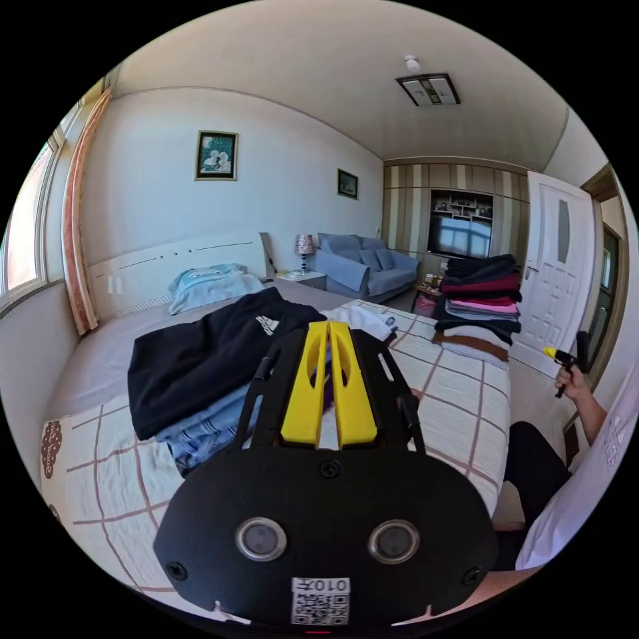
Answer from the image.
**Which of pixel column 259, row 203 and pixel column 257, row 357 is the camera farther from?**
pixel column 259, row 203

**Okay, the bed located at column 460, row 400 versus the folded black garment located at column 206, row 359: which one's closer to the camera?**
folded black garment

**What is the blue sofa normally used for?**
It is used for sitting or lounging on.

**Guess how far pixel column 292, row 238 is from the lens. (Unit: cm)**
261.7

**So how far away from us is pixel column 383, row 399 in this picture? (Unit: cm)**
7.3

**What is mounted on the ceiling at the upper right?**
It is a rectangular ceiling light with a dark frame.

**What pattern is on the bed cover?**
Brown grid lines on white

